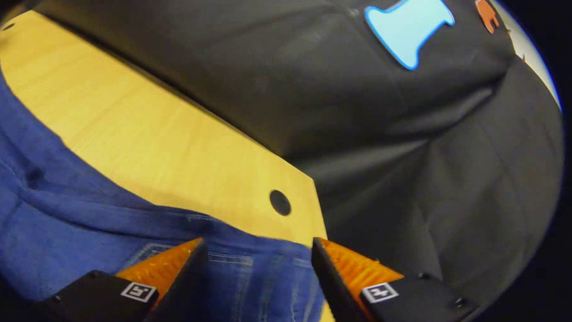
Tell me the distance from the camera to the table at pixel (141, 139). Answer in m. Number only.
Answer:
0.208
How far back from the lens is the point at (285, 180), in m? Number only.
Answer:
0.452
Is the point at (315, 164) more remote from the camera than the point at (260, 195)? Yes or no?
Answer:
Yes
